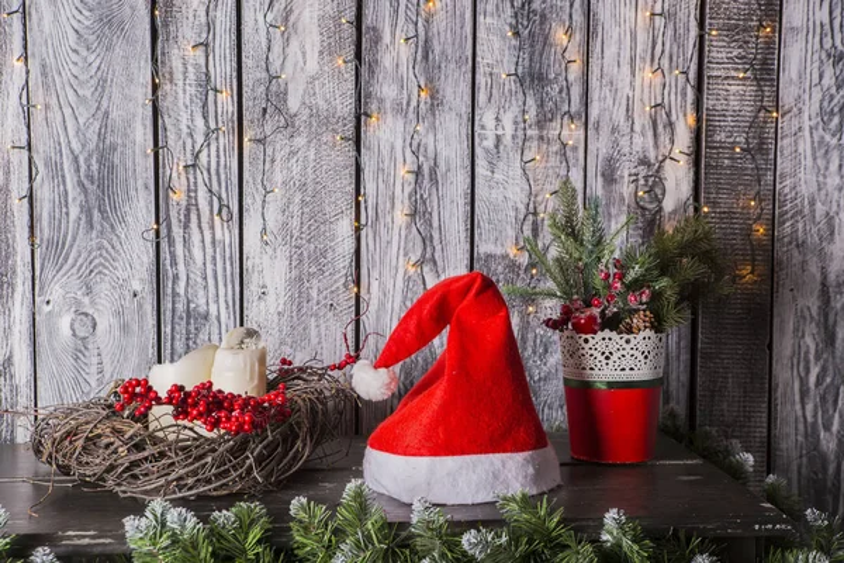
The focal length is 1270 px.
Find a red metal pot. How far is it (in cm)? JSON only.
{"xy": [612, 394], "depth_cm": 174.2}
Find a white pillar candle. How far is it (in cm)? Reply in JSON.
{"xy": [179, 376], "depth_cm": 166.9}
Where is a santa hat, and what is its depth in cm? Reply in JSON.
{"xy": [456, 404], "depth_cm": 159.2}
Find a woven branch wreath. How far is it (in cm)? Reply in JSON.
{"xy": [190, 448], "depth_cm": 156.0}
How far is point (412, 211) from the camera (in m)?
1.966
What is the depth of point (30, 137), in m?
1.905
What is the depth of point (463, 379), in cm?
160.4
